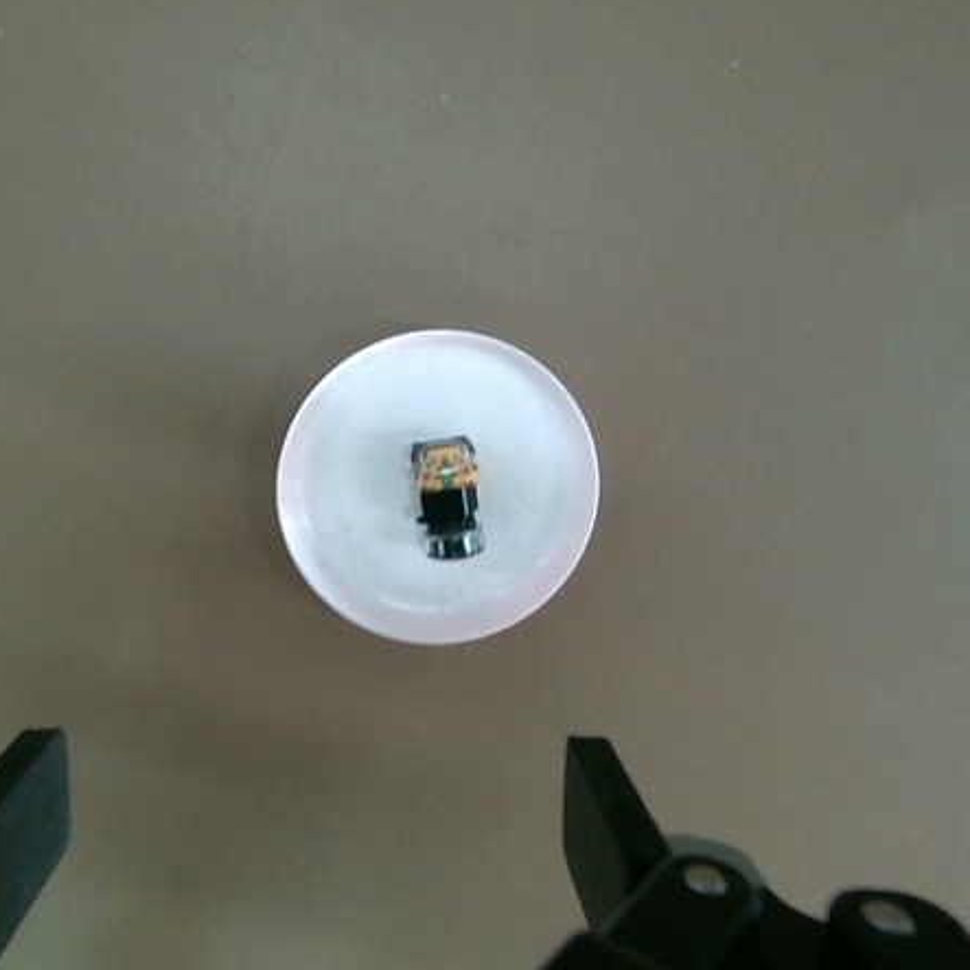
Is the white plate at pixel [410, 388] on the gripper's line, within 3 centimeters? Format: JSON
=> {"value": false}
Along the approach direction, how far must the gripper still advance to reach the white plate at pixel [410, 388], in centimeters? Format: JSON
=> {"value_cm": 33}
